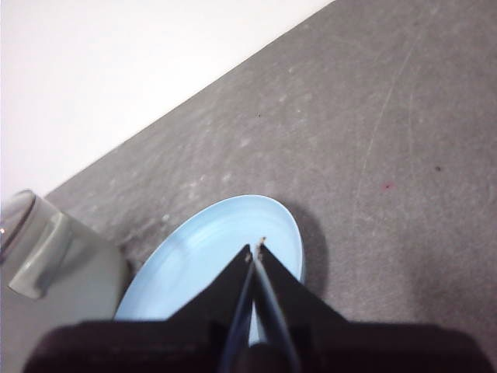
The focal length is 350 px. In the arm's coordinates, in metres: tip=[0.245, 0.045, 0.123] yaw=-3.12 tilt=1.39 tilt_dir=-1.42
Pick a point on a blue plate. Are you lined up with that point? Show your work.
Blue plate: pixel (202, 263)
Going straight down, the gripper lands: below the image
Error right in the image: about -0.132 m
Error up in the image: about 0.147 m
Image right, in the arm's axes = (cos(yaw), sin(yaw)) = (cos(-3.12), sin(-3.12)) = (-1.000, -0.022)
Image up, in the arm's axes = (-sin(yaw), cos(yaw)) = (0.022, -1.000)
Move = error right * image right + error up * image up = -0.132 * (-1.000, -0.022) + 0.147 * (0.022, -1.000) = (0.135, -0.144) m
Goal = tip + move = (0.245, 0.045) + (0.135, -0.144) = (0.380, -0.099) m
Distance to move = sqrt(0.135^2 + (-0.144)^2) = 0.197 m
Lined up (within 0.02 m)? 0.197 >= 0.02, so no
